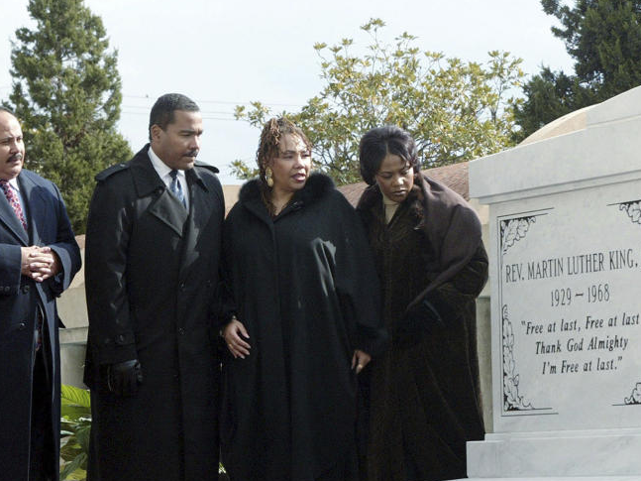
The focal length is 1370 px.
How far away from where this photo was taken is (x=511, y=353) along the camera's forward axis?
648 centimetres

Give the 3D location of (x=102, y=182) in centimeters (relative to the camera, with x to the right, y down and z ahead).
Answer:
(-89, -23, 563)

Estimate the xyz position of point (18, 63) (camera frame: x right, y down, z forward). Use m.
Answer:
(-7.91, -4.61, 36.28)

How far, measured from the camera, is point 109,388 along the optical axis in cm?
540

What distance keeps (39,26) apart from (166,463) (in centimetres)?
3280

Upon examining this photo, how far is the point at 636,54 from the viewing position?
3055 centimetres

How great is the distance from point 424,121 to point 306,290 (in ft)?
79.3

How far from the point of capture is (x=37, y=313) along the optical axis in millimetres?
5330

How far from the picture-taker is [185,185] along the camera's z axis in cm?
575

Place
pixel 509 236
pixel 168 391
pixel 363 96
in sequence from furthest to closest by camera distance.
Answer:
1. pixel 363 96
2. pixel 509 236
3. pixel 168 391

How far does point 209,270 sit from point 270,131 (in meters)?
0.66

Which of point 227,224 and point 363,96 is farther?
point 363,96

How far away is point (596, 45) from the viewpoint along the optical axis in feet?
101

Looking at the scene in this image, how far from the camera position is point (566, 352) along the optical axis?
6.24m

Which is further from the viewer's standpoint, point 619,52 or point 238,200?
point 619,52

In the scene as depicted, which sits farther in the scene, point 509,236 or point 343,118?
point 343,118

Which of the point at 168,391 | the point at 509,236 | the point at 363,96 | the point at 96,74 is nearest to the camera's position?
the point at 168,391

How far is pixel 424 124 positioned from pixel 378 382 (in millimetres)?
23783

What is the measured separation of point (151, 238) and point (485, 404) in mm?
9218

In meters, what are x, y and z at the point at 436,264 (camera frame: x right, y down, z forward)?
(0.52, 0.11, 6.12)

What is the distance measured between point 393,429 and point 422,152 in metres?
24.1

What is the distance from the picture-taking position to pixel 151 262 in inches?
218

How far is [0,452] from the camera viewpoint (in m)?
5.14
